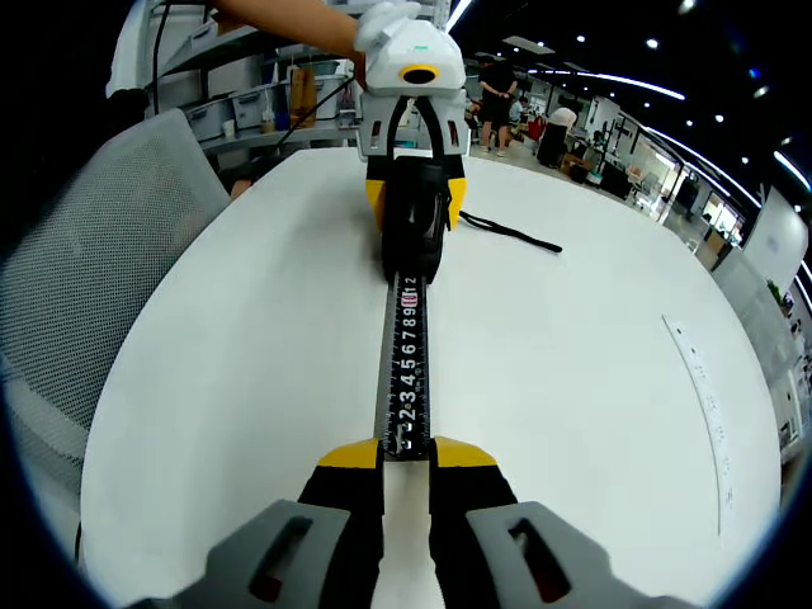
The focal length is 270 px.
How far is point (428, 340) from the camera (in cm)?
17.8
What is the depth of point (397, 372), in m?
0.148
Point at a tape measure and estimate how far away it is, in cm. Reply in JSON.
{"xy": [407, 424], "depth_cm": 12.9}
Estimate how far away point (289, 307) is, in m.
0.186
